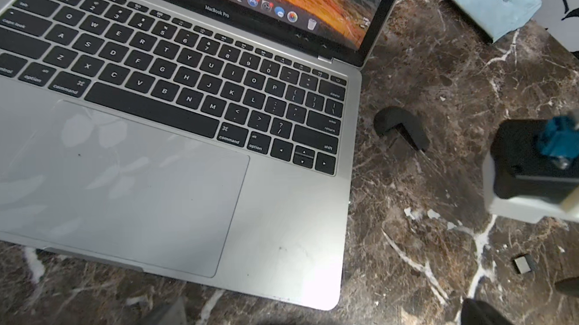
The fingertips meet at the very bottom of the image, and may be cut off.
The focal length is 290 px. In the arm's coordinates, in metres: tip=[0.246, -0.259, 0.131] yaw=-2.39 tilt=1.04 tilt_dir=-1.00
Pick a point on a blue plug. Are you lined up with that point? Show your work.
Blue plug: at (563, 136)
Spot straight below the gripper: (268, 323)
Offset right in the image ~ 0.087 m
Offset up in the image ~ 0.055 m
Image right, in the arm's axes = (cos(yaw), sin(yaw)) = (cos(-2.39), sin(-2.39)) = (-0.731, -0.683)
Image up, in the arm's axes = (-sin(yaw), cos(yaw)) = (0.683, -0.731)
Move = offset right * image right + offset up * image up = 0.087 * (-0.731, -0.683) + 0.055 * (0.683, -0.731) = (-0.026, -0.100) m
Goal = tip + move = (0.246, -0.259) + (-0.026, -0.100) = (0.220, -0.359) m
Distance to move = sqrt((-0.026)**2 + (-0.100)**2) = 0.103 m
Lined up (within 0.02 m)? 0.103 >= 0.02, so no
